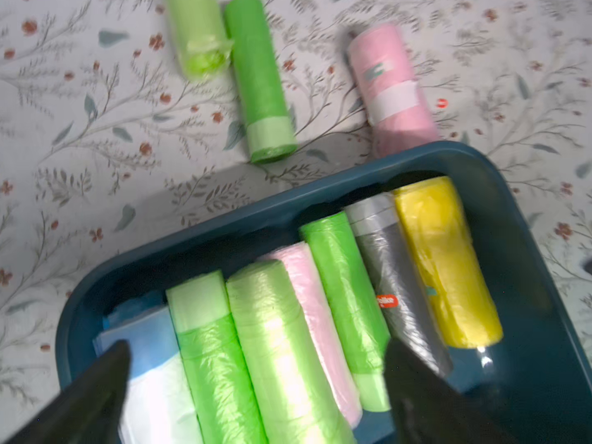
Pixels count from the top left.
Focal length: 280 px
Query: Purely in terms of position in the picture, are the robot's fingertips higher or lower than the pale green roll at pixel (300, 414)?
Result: In the picture, the robot's fingertips appear higher than the pale green roll at pixel (300, 414).
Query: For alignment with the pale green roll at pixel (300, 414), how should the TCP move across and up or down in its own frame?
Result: Aligning the claw with the pale green roll at pixel (300, 414) in gripper coordinates takes 27 millimeters right and 96 millimeters down.
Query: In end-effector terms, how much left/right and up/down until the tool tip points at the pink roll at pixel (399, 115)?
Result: The planar move that aligns the end effector with the pink roll at pixel (399, 115) is 136 millimeters right and 32 millimeters up.
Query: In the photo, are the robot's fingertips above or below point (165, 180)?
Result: The robot's fingertips appear below point (165, 180) in the photo.
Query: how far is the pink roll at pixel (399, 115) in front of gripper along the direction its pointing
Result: The along-axis distance from the fingertips to the pink roll at pixel (399, 115) works out to 201 millimeters.
